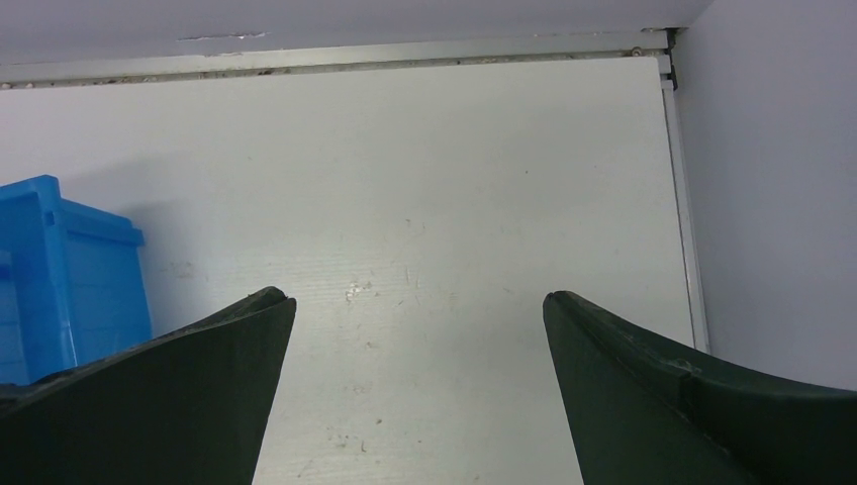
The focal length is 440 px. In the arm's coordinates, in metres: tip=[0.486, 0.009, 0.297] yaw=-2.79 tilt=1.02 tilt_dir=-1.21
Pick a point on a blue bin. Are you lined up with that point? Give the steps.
Blue bin: at (73, 293)
Spot straight below the gripper: (427, 304)
Gap right in the picture ≈ -0.276 m
Gap up in the picture ≈ 0.008 m
Picture right, in the arm's axes = (cos(yaw), sin(yaw)) = (cos(-2.79), sin(-2.79)) = (-0.939, -0.344)
Picture up, in the arm's axes = (-sin(yaw), cos(yaw)) = (0.344, -0.939)
Move = gap right × picture right + gap up × picture up = -0.276 × (-0.939, -0.344) + 0.008 × (0.344, -0.939) = (0.262, 0.087) m
New position = tip + move = (0.486, 0.009) + (0.262, 0.087) = (0.748, 0.096) m
Length of the move = √(0.262² + 0.087²) = 0.276 m
Lined up (within 0.02 m)? 0.276 ≥ 0.02, so no
